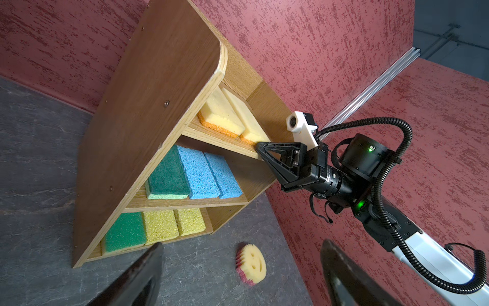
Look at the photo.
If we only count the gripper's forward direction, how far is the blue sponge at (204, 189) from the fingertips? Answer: About 8.9in
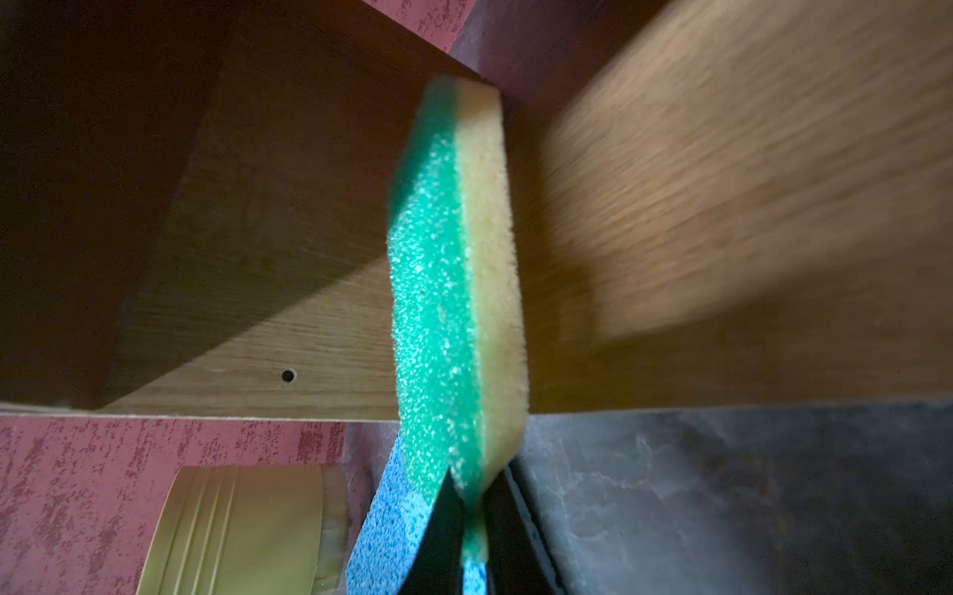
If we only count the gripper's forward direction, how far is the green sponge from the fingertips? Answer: About 0.5in
